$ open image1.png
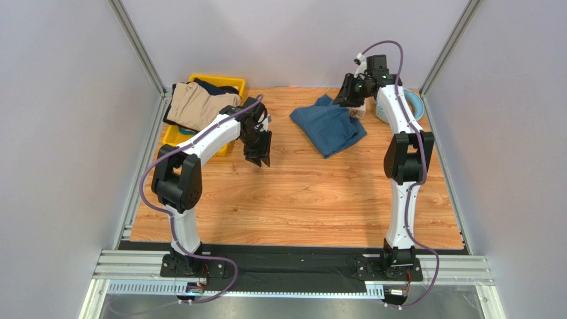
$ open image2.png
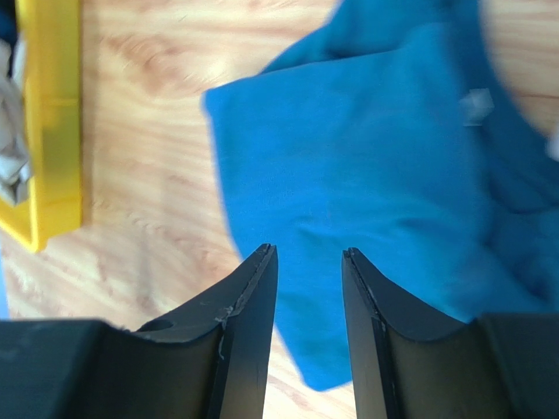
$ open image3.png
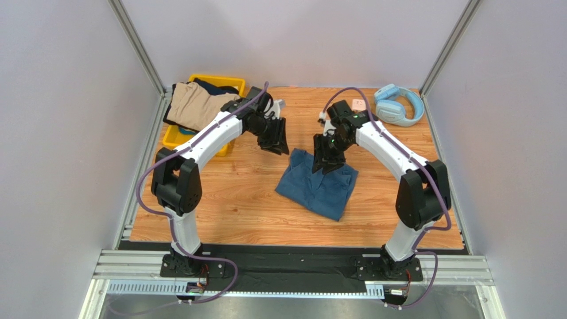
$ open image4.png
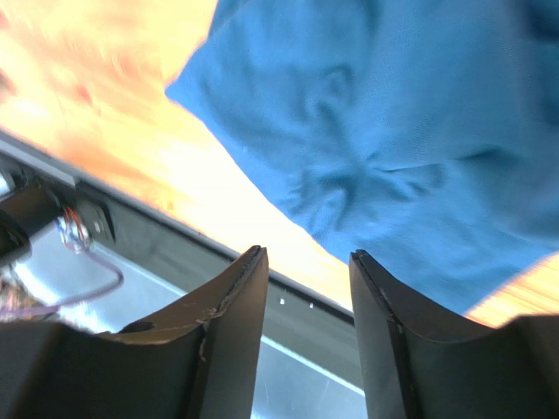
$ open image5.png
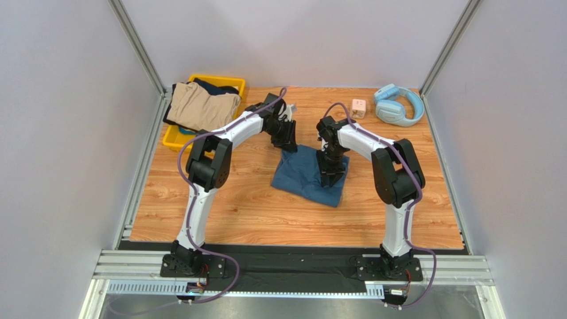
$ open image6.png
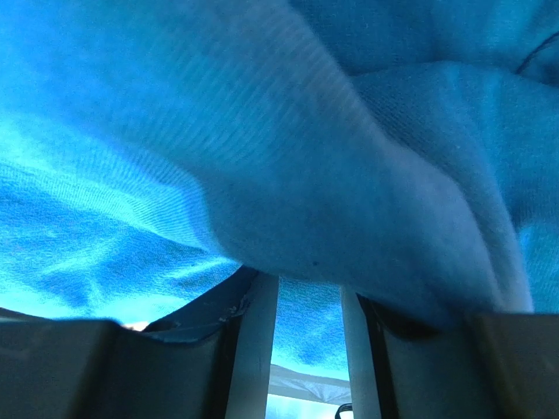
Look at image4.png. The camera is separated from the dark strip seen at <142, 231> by 19 in.
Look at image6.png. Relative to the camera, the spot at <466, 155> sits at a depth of 4 in.
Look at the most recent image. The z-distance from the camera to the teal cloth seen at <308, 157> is 3 in.
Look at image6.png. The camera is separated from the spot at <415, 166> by 3 in.
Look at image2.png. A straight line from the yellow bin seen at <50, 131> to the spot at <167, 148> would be 6 in long.
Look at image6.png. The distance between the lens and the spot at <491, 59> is 4 in.
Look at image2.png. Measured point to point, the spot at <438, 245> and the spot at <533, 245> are 2 in apart.
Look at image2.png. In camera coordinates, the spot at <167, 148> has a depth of 16 in.
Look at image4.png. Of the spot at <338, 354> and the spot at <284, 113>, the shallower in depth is the spot at <284, 113>.
